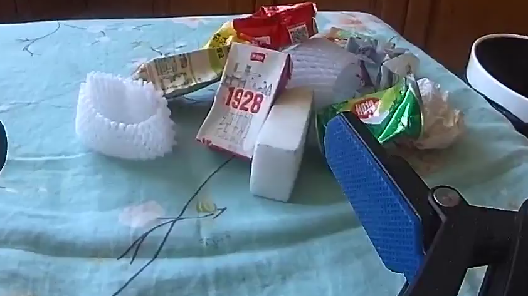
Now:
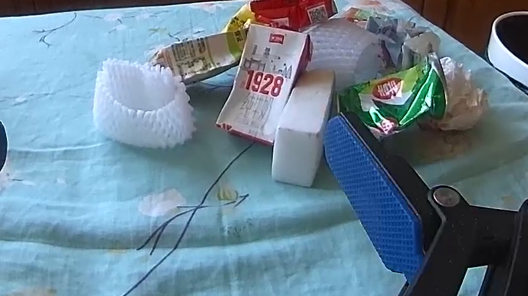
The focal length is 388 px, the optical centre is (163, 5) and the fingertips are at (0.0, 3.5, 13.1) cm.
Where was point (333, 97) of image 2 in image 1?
[311, 115]
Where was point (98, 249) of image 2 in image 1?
[78, 257]
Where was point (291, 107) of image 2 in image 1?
[271, 125]
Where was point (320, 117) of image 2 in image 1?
[299, 134]
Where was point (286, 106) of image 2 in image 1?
[266, 123]
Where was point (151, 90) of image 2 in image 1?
[133, 103]
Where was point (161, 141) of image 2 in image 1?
[142, 153]
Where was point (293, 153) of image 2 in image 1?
[272, 168]
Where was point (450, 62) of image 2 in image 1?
[428, 84]
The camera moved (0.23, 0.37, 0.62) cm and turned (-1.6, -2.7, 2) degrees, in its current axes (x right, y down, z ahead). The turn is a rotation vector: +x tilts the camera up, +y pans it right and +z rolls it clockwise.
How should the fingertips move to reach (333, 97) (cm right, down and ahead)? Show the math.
Same point in image 1: (311, 115)
Lens distortion: too large to triangulate
Depth by eye ≈ 25.2 cm
Right of the camera ≈ 12.1 cm
Down from the camera ≈ 6.6 cm
From the fingertips = (right, down, depth) − fingertips = (12.1, 6.6, 25.2) − (0.0, 3.5, 13.1) = (12.1, 3.1, 12.1) cm
Would closing now pinch that exact spot? no
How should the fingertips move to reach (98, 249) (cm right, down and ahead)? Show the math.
Same point in image 1: (78, 257)
Lens distortion: too large to triangulate
Depth by eye ≈ 19.2 cm
Right of the camera ≈ -3.8 cm
Down from the camera ≈ 14.3 cm
From the fingertips = (right, down, depth) − fingertips = (-3.8, 14.3, 19.2) − (0.0, 3.5, 13.1) = (-3.8, 10.8, 6.1) cm
Would closing now pinch that exact spot? no
